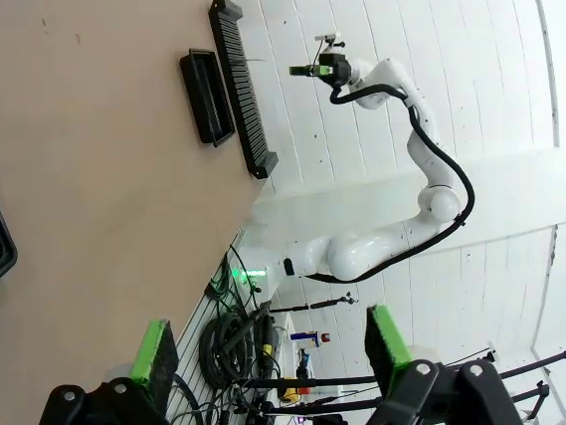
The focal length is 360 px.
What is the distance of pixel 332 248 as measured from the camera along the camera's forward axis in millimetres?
1062

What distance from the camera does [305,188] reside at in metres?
2.232

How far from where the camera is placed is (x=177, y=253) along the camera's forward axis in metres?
0.507

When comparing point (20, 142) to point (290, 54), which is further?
point (290, 54)

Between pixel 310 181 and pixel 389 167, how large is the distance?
0.492m

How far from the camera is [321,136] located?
82.85 inches

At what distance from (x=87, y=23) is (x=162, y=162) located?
23.0cm

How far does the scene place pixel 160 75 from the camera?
20.69 inches

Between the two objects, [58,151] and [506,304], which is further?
[506,304]

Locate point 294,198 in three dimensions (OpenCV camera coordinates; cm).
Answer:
(7.4, -8.6, 221.9)

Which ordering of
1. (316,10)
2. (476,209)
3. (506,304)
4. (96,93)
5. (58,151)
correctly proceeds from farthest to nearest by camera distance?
1. (506,304)
2. (476,209)
3. (316,10)
4. (96,93)
5. (58,151)

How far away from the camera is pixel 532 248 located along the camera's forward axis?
217.6 centimetres

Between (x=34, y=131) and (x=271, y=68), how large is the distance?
74.89 inches

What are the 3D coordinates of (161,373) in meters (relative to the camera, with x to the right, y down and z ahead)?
(-0.042, 0.056, 0.111)

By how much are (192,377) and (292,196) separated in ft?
5.201

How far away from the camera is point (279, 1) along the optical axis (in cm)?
184.9

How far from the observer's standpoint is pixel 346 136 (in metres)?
2.083

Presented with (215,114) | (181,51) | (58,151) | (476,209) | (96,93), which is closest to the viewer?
(58,151)

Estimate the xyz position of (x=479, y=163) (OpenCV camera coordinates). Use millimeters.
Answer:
(1215, -297, 1976)

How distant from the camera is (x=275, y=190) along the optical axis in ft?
7.446

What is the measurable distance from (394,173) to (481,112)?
694 mm

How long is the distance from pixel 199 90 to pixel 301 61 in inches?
60.05

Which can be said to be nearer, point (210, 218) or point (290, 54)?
point (210, 218)
